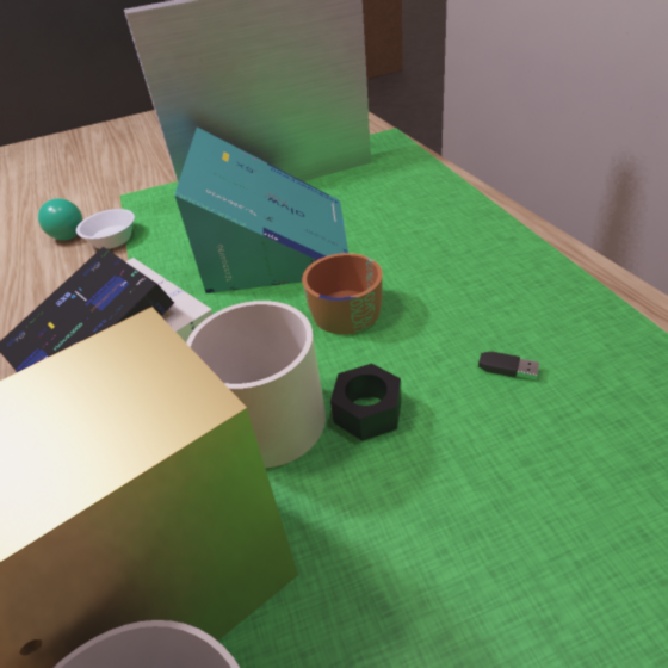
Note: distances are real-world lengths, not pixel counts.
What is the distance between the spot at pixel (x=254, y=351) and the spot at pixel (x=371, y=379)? 0.074 m
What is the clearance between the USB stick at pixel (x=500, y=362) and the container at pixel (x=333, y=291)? 0.079 m
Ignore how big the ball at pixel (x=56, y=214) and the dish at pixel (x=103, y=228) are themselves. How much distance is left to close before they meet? 0.005 m
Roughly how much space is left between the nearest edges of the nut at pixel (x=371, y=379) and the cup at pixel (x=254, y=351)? 0.005 m
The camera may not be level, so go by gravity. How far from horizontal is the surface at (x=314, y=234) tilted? 36°
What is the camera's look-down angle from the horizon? 41°
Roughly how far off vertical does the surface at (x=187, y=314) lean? 89°
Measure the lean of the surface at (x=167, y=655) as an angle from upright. 1°
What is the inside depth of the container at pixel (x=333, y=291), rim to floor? 0.031 m
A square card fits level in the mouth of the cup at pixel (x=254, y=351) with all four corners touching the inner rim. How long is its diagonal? 0.063 m
